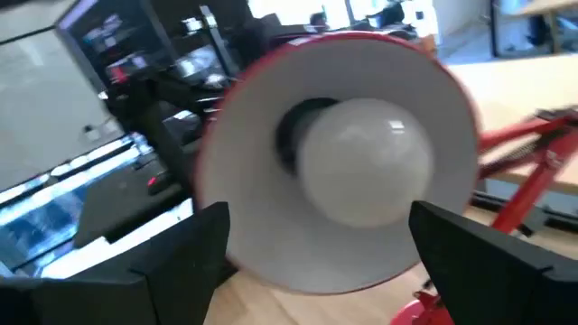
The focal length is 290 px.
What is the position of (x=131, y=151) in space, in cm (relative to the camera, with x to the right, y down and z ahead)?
(-145.0, -11.1, 260.0)

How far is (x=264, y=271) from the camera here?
0.500 ft

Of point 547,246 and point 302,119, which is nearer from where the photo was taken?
point 302,119

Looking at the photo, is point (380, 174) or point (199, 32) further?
point (199, 32)

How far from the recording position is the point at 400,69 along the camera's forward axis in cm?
12.3

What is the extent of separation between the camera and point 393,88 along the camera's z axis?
0.131m

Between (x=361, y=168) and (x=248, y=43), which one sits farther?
(x=248, y=43)

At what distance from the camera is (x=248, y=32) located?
303mm

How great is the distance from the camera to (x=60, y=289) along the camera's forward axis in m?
0.040

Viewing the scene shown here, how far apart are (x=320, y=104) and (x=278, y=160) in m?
0.042

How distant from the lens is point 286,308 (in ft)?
1.634

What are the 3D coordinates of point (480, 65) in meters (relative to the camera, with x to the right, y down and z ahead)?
(0.765, -0.402, 1.185)

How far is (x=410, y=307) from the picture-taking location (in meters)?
0.374

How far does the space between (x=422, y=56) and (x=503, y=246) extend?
0.078m

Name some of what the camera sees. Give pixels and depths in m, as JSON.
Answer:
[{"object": "lightbulb", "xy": [367, 171], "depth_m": 0.131}]

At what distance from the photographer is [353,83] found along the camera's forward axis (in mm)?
136

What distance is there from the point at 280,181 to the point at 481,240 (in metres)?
0.118

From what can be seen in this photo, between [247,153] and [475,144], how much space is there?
0.357 ft
